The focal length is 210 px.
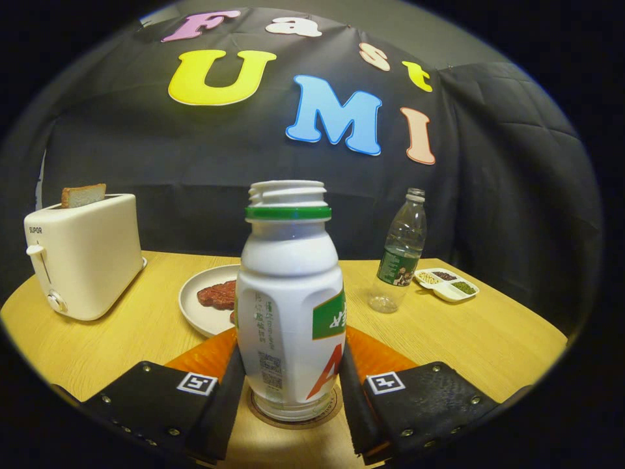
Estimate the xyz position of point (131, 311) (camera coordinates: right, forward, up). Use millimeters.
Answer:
(-244, 193, -119)

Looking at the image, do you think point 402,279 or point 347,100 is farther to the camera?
point 347,100

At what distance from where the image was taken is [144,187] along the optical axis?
0.395m

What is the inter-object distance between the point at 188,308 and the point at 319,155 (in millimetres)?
551

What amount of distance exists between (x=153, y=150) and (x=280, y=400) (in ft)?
1.970

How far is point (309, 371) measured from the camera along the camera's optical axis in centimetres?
8.5

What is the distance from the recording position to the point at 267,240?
0.276 feet

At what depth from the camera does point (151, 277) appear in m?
0.287

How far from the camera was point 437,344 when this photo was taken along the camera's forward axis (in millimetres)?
232

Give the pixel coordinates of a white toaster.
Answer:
(85, 257)

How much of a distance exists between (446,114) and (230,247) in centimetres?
127.5

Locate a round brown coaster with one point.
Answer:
[331, 404]

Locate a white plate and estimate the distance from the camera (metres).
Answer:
(195, 303), 0.244 metres

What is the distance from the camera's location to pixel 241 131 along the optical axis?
0.476 metres

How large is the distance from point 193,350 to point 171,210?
47.4 centimetres

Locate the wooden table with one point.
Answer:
[94, 352]

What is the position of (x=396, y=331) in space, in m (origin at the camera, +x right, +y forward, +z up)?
(0.128, 0.268, -0.161)

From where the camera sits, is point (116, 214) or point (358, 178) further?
point (358, 178)

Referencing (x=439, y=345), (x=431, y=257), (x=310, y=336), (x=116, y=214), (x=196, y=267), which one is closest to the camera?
(x=310, y=336)

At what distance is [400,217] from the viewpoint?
12.23 inches

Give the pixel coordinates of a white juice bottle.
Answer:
(290, 293)

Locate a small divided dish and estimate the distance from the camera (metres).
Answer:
[446,283], 0.425 metres

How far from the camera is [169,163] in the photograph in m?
0.413
